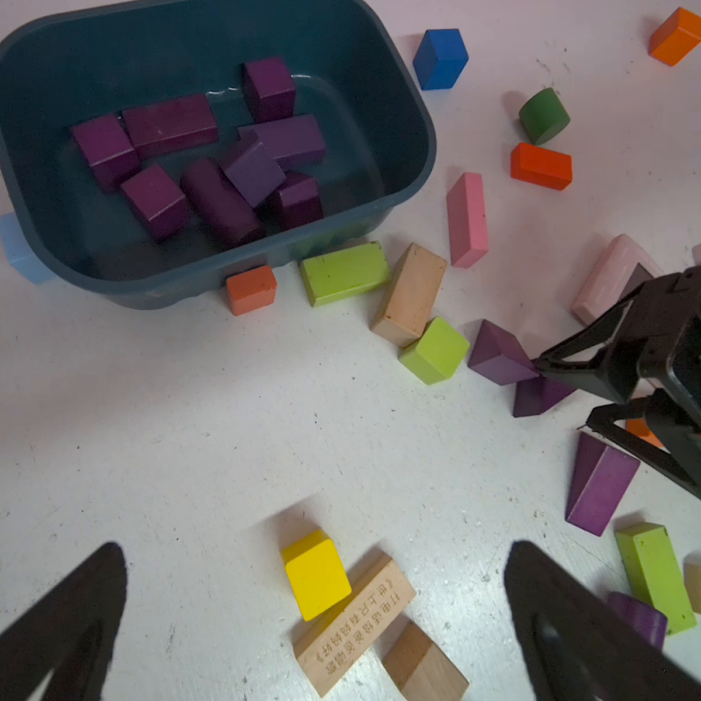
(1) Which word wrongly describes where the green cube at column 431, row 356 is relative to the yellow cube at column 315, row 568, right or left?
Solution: left
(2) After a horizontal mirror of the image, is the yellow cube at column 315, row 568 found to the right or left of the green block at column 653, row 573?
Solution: right
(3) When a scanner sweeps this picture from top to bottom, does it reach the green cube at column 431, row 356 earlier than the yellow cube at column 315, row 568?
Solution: yes
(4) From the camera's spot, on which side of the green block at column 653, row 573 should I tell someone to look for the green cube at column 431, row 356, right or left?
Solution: left
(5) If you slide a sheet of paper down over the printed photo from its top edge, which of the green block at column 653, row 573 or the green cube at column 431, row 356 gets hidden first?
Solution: the green cube
